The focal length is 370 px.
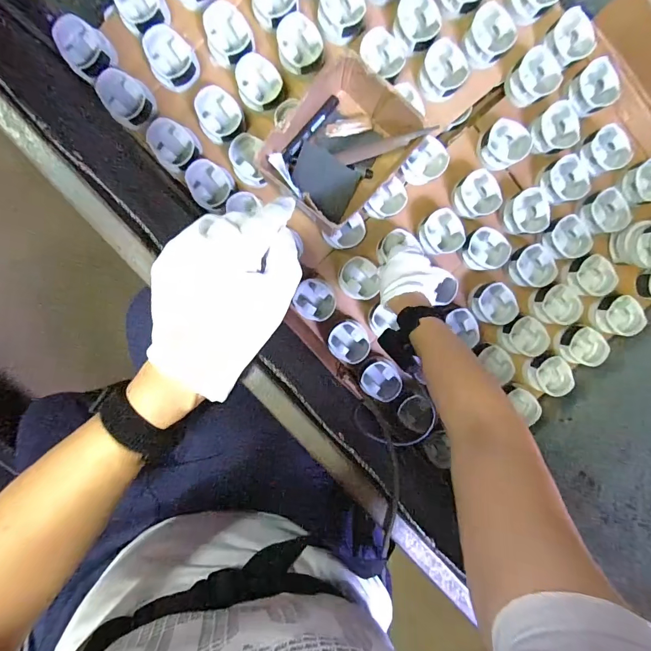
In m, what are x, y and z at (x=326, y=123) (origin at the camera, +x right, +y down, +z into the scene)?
(0.001, -0.324, 0.586)

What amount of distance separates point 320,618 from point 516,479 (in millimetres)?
168

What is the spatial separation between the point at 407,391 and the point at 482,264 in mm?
265

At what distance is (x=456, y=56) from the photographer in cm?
59.9

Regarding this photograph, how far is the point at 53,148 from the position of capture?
0.267 m

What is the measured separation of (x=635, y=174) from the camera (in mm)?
641

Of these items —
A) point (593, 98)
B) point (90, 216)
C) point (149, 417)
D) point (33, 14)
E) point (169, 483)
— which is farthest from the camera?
point (593, 98)

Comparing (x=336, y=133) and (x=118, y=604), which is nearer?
(x=118, y=604)

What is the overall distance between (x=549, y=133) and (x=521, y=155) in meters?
0.058

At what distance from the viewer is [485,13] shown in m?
0.591

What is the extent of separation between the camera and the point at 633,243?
639 mm

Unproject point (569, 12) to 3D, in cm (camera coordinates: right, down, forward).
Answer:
(39.4, -50.6, 59.1)

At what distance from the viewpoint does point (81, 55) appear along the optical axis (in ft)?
1.954

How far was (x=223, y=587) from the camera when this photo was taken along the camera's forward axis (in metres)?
0.303

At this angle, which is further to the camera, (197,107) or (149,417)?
(197,107)

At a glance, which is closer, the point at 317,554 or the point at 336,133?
the point at 317,554

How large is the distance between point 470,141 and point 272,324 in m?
0.595

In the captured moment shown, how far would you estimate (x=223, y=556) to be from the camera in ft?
1.073

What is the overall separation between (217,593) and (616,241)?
31.97 inches

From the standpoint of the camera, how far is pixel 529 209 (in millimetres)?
660

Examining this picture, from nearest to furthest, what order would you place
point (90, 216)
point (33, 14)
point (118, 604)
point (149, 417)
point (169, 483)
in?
point (149, 417), point (90, 216), point (118, 604), point (169, 483), point (33, 14)

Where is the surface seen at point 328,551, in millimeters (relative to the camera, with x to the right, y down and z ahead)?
(3, 225, 365)

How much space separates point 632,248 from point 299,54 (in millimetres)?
659
